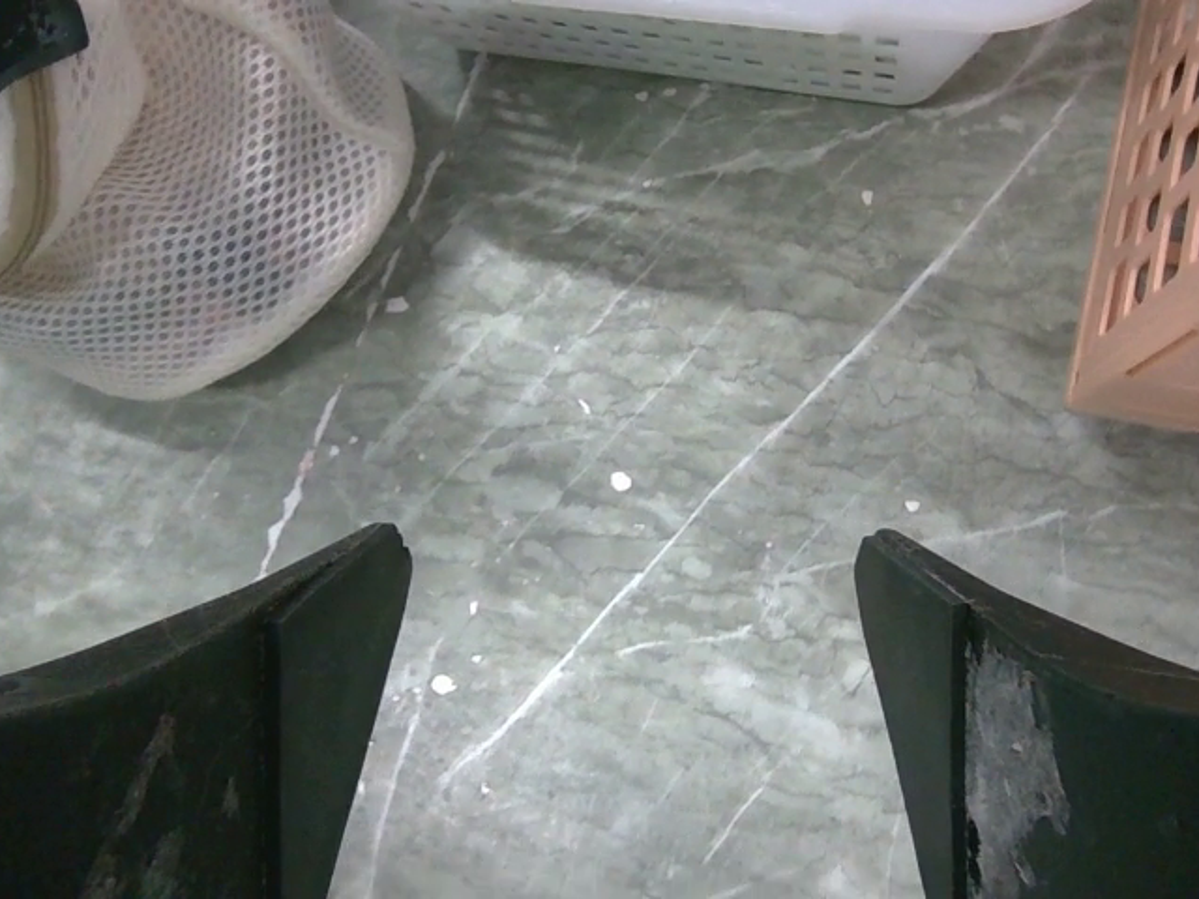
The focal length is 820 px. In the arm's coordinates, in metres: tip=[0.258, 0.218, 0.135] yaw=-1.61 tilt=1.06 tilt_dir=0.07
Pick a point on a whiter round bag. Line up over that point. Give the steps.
Whiter round bag: pixel (141, 214)
Spot straight below the gripper: (718, 568)
Gap right in the picture ≈ -0.168 m
Gap up in the picture ≈ 0.105 m
Picture right, in the arm's axes = (cos(yaw), sin(yaw)) = (cos(-1.61), sin(-1.61)) = (-0.039, -0.999)
Picture up, in the arm's axes = (-sin(yaw), cos(yaw)) = (0.999, -0.039)
Move = gap right × picture right + gap up × picture up = -0.168 × (-0.039, -0.999) + 0.105 × (0.999, -0.039) = (0.111, 0.164) m
Goal = tip + move = (0.258, 0.218) + (0.111, 0.164) = (0.369, 0.382) m
Distance to move = √(0.111² + 0.164²) = 0.198 m
Lined up already (within 0.02 m)? 0.198 ≥ 0.02, so no
